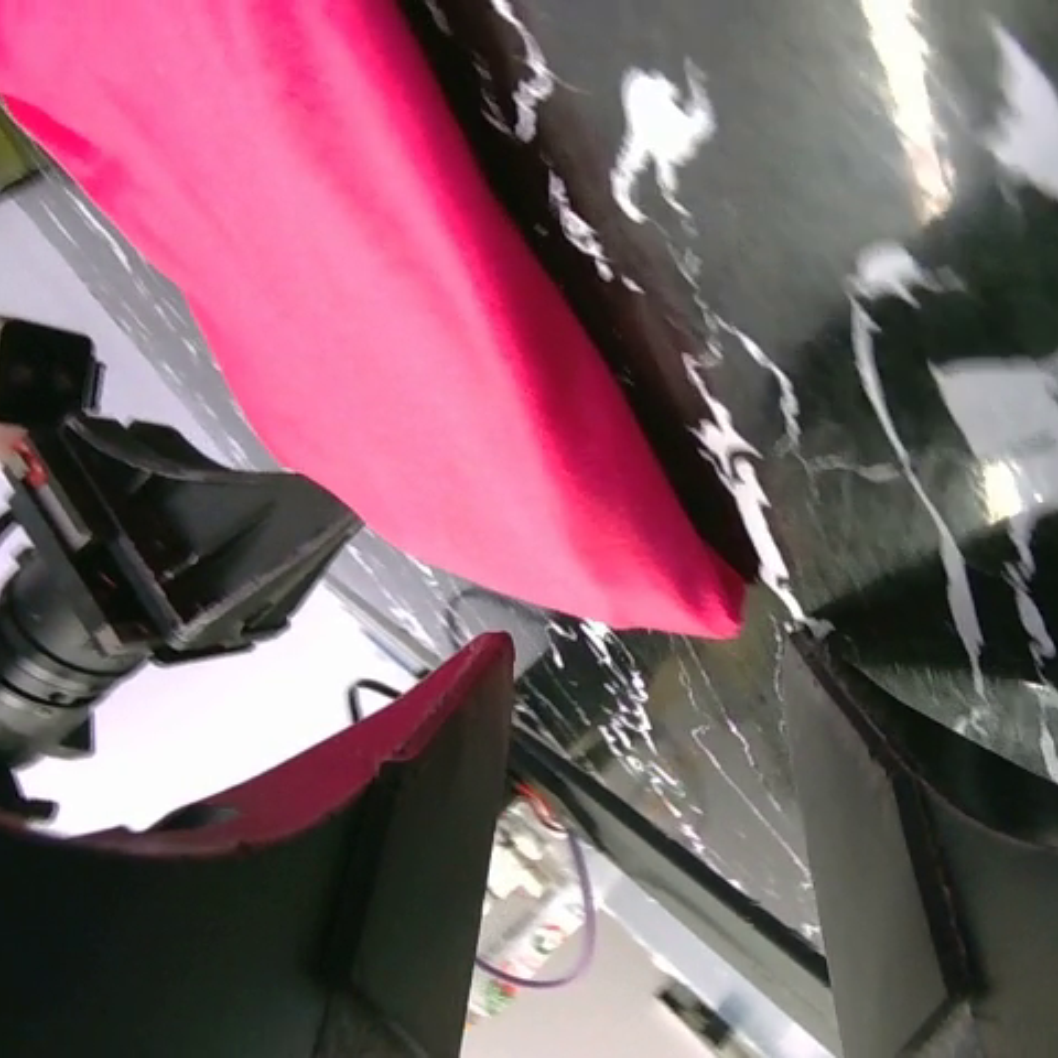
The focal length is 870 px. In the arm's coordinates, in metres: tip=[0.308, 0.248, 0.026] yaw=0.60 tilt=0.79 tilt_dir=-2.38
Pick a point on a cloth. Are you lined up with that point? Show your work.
Cloth: at (274, 148)
Where the gripper would land if lowered vertically: (660, 637)
Gap right in the image ≈ -0.074 m
Gap up in the image ≈ 0.062 m
Image right, in the arm's axes = (cos(yaw), sin(yaw)) = (cos(0.60), sin(0.60)) = (0.825, 0.565)
Image up, in the arm's axes = (-sin(yaw), cos(yaw)) = (-0.565, 0.825)
Move = gap right × image right + gap up × image up = -0.074 × (0.825, 0.565) + 0.062 × (-0.565, 0.825) = (-0.096, 0.009) m
Goal = tip + move = (0.308, 0.248) + (-0.096, 0.009) = (0.212, 0.257) m
Distance to move = √((-0.096)² + 0.009²) = 0.096 m
Lined up (within 0.02 m)? 0.096 ≥ 0.02, so no
